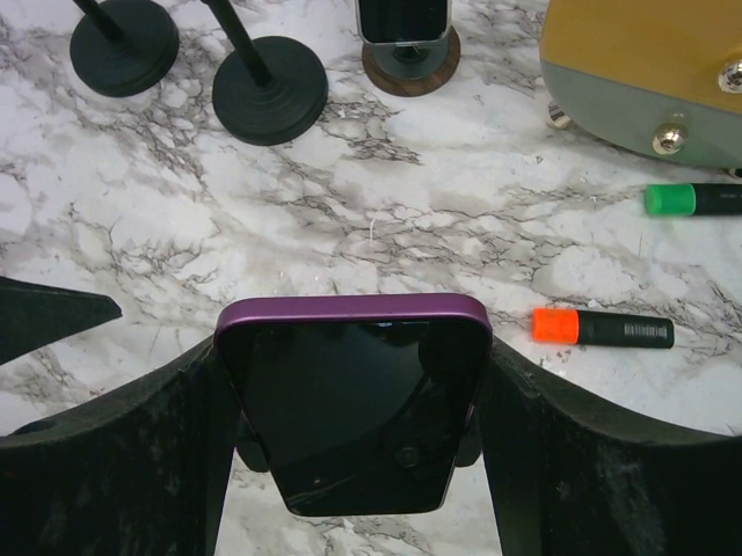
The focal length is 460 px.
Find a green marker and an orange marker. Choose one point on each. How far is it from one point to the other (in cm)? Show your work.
Green marker: at (684, 199), depth ≈ 36.1 cm
Orange marker: at (573, 327), depth ≈ 35.0 cm
Offset across the image ≈ 13.9 cm
Depth offset = 36.1 - 35.0 = 1.1 cm
Straight-line distance = √(offset across the image² + depth offset²) = √(13.9² + 1.1²) = 13.9 cm
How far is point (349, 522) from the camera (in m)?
0.352
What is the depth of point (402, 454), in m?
0.164
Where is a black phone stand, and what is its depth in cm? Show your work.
Position in the image: (124, 39)
Opposite edges: (70, 48), (177, 48)
Span in pixels = 177 - 70 = 107 px
Physical span ≈ 11.4 cm
Depth = focal length × physical span / span in pixels = 460 × 11.4 / 107 = 49.0 cm
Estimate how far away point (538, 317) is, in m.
0.356
